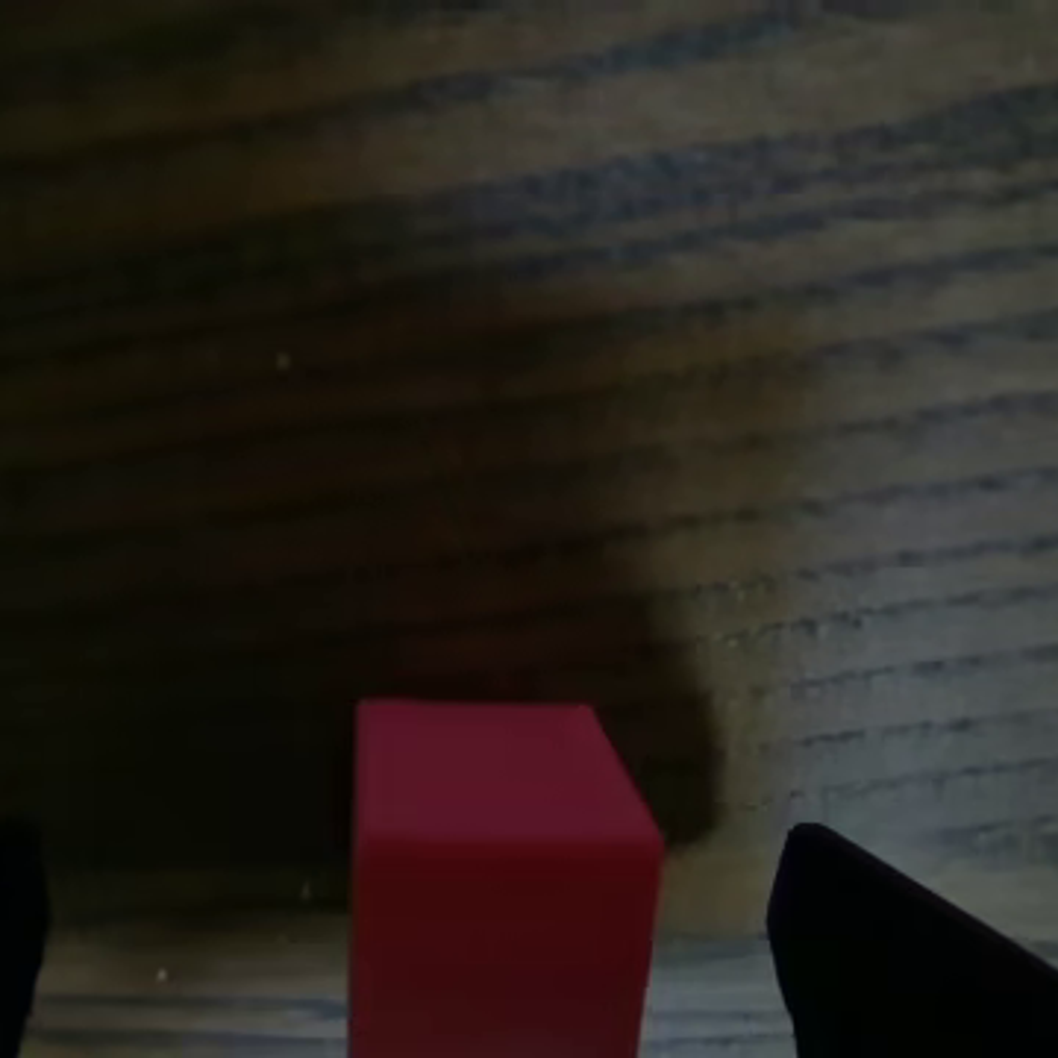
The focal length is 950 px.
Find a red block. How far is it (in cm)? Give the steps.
Location: (506, 836)
Opposite edges: (353, 878), (655, 886)
Span in pixels = sqrt((655 - 353)**2 + (886 - 878)**2) = 302 px
True span ~ 2.5 cm
Depth = focal length * true span / span in pixels = 950 * 2.5 / 302 = 7.9 cm
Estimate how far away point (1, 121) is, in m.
0.090
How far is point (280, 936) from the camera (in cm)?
11.2
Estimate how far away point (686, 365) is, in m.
0.099
